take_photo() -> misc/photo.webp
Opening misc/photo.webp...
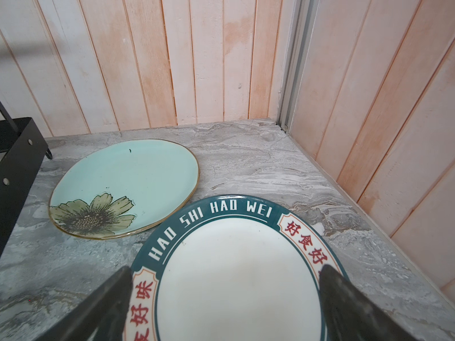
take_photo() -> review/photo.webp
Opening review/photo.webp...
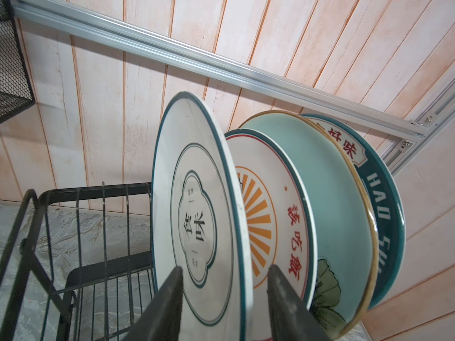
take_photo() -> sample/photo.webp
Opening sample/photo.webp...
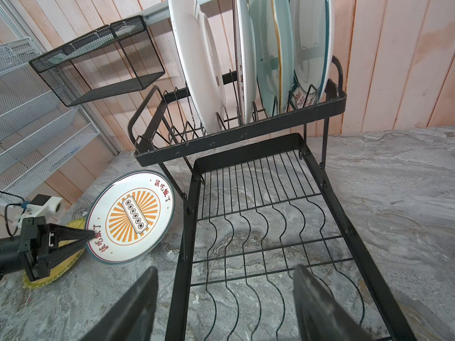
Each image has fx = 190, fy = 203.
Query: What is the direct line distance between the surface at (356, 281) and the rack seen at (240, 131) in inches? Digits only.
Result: 11.1
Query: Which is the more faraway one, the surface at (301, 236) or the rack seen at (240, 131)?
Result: surface at (301, 236)
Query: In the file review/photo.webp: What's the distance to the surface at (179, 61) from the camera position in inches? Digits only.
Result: 11.3
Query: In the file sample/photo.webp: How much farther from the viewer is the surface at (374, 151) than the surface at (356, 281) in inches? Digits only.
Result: 6.4
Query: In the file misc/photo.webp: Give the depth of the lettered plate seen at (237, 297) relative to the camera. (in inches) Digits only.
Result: 7.2
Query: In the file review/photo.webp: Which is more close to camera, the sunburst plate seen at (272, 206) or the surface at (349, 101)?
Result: sunburst plate seen at (272, 206)
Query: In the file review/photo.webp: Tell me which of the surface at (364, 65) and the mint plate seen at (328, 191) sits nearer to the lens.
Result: mint plate seen at (328, 191)
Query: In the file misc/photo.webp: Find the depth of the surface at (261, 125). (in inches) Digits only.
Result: 18.0
